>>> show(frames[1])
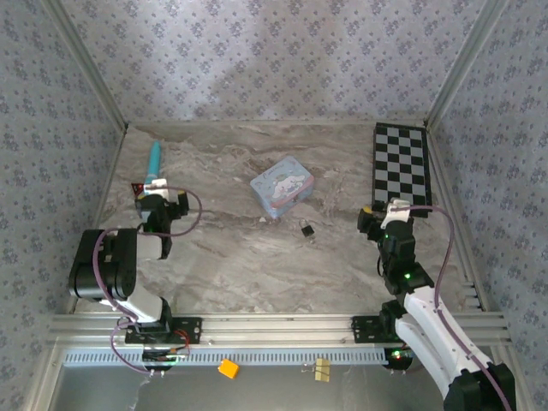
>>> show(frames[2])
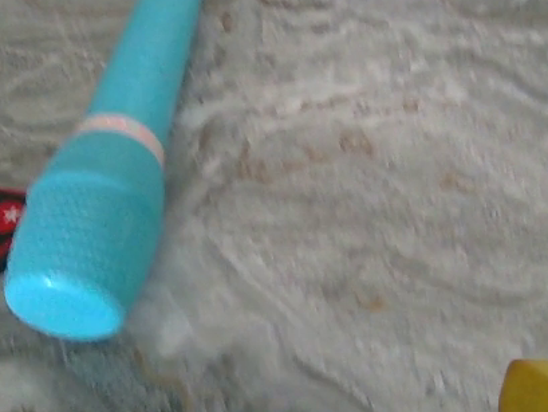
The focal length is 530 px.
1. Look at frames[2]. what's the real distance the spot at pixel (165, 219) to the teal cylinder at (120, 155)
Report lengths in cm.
3.9 centimetres
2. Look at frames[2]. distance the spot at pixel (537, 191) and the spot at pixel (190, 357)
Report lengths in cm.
14.1 centimetres
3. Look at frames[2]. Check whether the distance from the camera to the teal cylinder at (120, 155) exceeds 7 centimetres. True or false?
True
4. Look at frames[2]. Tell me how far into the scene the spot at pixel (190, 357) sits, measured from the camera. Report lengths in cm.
16.7 centimetres
